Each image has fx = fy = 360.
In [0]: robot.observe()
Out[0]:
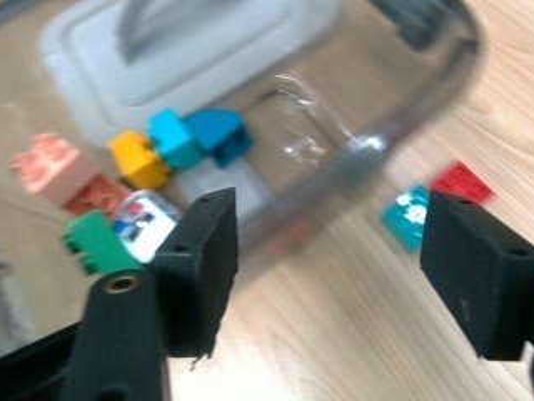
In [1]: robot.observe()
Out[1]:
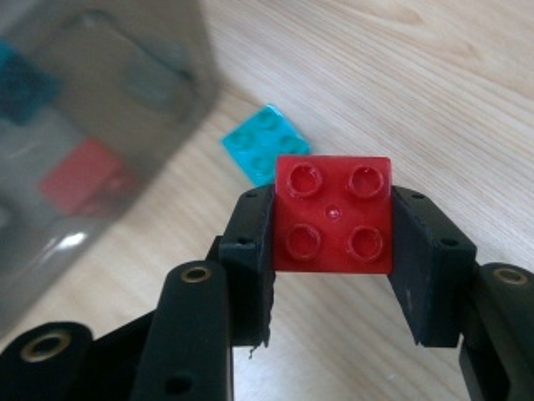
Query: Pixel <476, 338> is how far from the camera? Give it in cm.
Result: 6.6
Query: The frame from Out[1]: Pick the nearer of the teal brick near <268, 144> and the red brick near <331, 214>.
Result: red brick
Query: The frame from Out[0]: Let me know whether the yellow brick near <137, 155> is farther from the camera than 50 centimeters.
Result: no
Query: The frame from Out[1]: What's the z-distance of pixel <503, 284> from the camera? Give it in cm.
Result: 6.3
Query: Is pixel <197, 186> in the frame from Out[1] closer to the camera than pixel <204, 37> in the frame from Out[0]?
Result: yes
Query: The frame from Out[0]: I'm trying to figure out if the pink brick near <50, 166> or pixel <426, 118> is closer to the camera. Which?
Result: pixel <426, 118>
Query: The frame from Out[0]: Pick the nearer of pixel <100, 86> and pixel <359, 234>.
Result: pixel <359, 234>
